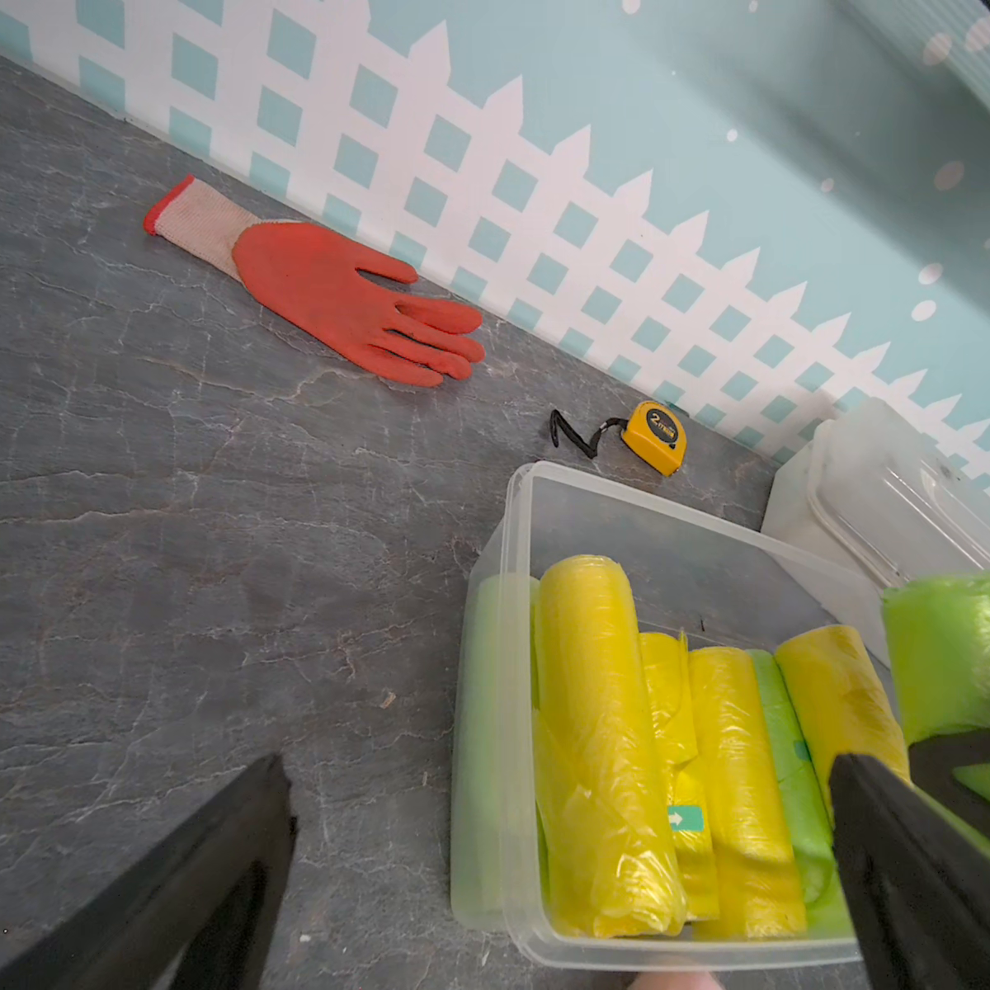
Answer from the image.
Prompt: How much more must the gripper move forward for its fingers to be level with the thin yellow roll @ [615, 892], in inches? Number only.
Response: 1.9

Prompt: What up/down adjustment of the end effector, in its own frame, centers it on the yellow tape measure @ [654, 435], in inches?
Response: 3.9 down

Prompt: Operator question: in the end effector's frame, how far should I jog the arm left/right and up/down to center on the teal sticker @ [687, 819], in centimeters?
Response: 6.5 right, 17.4 down

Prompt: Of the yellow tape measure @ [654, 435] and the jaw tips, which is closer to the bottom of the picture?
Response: The jaw tips

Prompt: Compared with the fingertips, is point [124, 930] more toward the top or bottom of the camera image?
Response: Bottom

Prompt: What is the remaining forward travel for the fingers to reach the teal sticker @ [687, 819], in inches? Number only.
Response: 4.3

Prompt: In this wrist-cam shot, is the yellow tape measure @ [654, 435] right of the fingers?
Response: Yes

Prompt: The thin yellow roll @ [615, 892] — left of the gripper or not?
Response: No

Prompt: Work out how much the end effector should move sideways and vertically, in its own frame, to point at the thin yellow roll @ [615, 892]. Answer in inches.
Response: 0.8 right, 4.7 down

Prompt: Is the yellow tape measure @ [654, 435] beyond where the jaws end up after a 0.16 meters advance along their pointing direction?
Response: Yes

